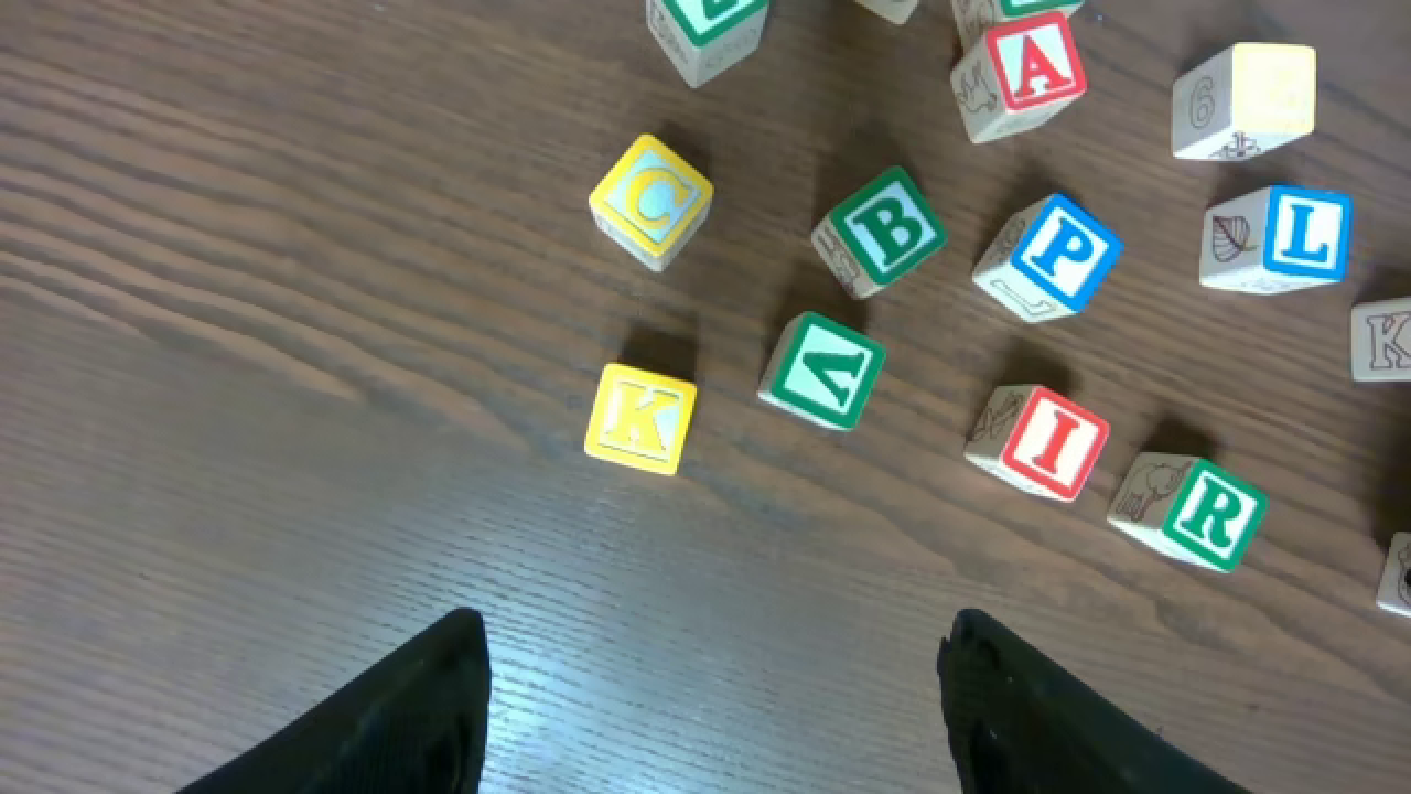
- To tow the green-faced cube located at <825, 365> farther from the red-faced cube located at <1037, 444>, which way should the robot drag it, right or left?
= left
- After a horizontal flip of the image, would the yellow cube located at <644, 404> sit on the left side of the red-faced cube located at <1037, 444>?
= no
